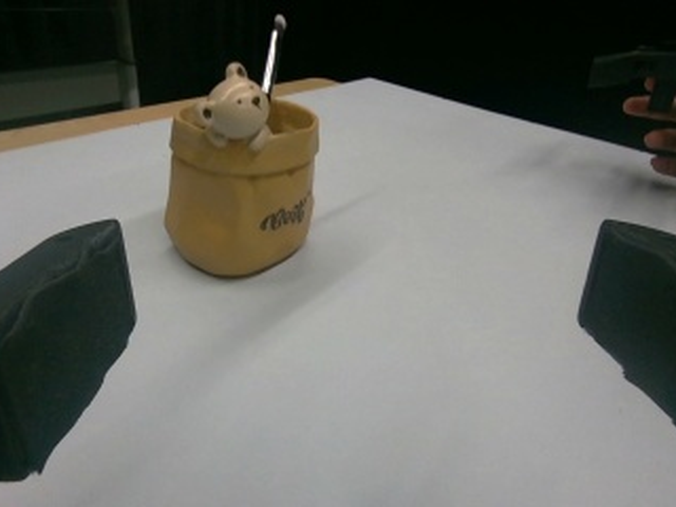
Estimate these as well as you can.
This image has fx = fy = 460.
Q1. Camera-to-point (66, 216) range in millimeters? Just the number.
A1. 280

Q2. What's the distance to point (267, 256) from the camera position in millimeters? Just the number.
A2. 249

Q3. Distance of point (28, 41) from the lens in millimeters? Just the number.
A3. 1577

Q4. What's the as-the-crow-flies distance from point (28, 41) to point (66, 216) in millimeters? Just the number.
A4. 1752

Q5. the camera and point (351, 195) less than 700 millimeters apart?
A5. yes

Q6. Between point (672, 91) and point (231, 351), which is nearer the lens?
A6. point (231, 351)

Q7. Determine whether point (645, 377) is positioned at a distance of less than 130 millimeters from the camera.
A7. yes

